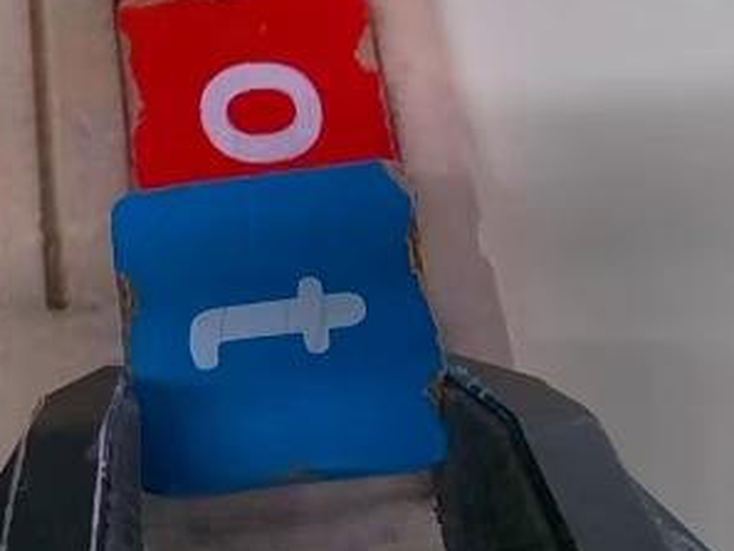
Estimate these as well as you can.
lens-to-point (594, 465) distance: 7.5 centimeters.
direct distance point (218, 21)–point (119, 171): 2.2 centimeters.
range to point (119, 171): 12.0 centimeters.
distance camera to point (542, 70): 14.0 centimeters.
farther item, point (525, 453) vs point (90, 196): Point (90, 196).
